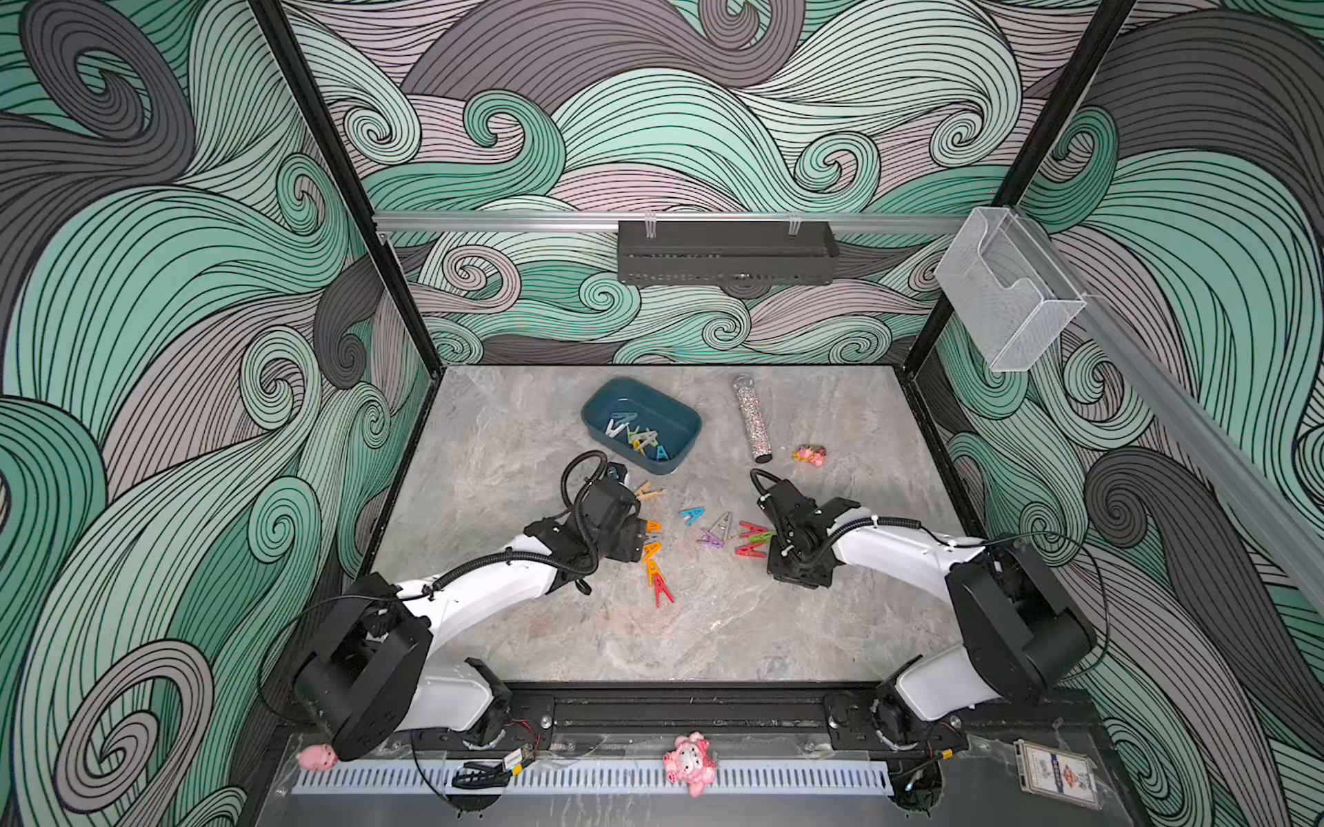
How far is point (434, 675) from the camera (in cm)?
53.9
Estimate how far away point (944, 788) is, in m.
0.70
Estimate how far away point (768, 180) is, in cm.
92.3
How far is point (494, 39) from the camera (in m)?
0.76
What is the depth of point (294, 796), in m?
0.70
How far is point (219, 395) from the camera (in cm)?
65.4
